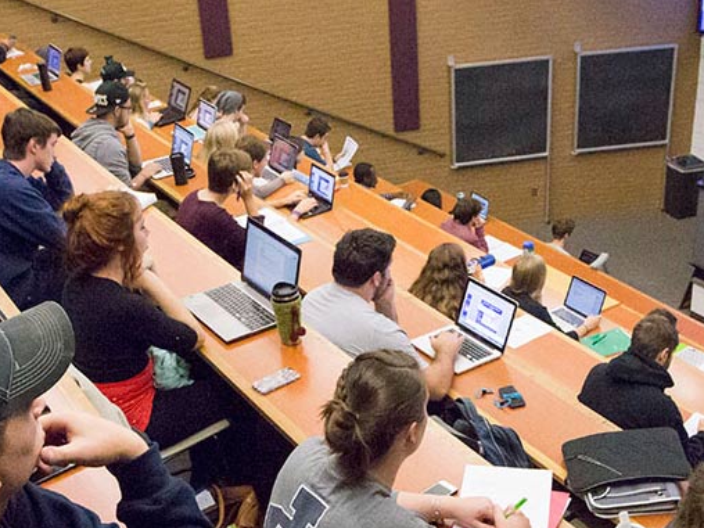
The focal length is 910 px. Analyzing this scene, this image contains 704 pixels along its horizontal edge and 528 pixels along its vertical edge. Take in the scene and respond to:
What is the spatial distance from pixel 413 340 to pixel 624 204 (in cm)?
747

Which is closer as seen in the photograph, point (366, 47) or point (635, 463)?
point (635, 463)

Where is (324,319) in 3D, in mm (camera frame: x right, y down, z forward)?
(-102, 220, 3677)

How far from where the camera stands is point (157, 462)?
1775 mm

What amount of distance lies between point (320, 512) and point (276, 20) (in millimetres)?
7811

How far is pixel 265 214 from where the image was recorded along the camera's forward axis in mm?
5567

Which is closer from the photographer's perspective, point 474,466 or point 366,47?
point 474,466

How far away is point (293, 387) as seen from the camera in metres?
3.17

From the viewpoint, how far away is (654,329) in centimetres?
378

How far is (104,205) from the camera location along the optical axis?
313 centimetres

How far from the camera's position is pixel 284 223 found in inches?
214

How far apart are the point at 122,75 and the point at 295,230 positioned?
3149 mm

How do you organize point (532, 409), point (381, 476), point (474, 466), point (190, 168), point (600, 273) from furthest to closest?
point (600, 273) > point (190, 168) > point (532, 409) > point (474, 466) > point (381, 476)

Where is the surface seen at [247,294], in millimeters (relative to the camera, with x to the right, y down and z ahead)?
(-420, 124, 3820)

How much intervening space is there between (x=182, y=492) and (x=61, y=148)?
390cm

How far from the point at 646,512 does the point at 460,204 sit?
395 cm

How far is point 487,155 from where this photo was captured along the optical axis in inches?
404

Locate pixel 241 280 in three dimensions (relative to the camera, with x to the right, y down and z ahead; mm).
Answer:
(-457, 69, 3944)

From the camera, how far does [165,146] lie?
6.81m

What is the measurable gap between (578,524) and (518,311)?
1.71 metres

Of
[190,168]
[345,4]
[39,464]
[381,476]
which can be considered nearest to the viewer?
[39,464]

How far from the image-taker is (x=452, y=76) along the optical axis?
9.89 metres
